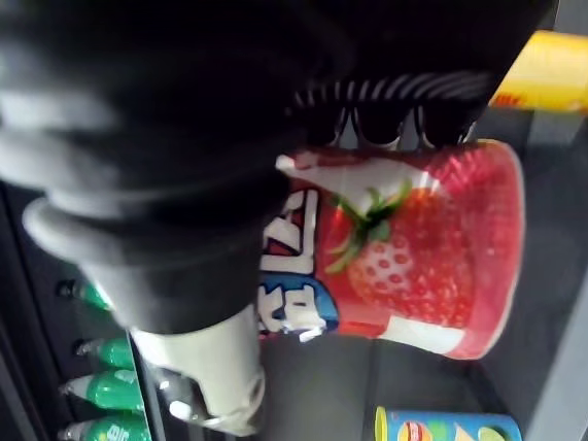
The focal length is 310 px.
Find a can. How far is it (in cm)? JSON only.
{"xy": [406, 433], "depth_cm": 41.7}
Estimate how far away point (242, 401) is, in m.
0.085
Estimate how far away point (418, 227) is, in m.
0.088
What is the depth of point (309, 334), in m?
0.099
